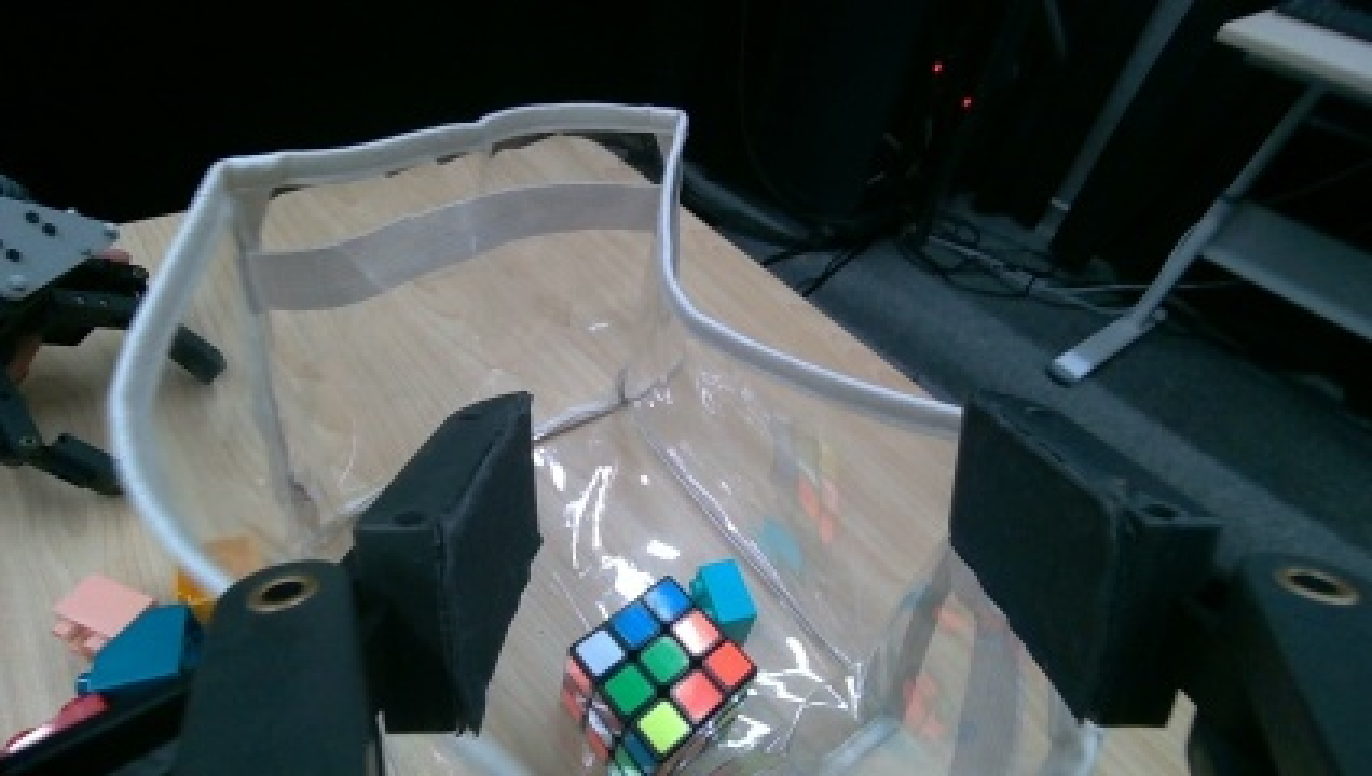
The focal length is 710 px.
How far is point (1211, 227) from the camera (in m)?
1.524
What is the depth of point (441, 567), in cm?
6.8
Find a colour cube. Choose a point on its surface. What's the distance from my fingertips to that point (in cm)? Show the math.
Where the fingertips would meet: pixel (741, 429), depth ~ 11.2 cm
Colour cube: pixel (658, 670), depth ~ 27.5 cm
Forward = object depth - fingertip depth = 27.5 - 11.2 = 16.3 cm
Right of the fingertips ~ -1.9 cm
Down from the fingertips ~ 10.4 cm
Straight-line distance = sqrt(forward**2 + right**2 + down**2) = sqrt(16.3**2 + (-1.9)**2 + 10.4**2) = 19.4 cm
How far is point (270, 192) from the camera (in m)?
0.212
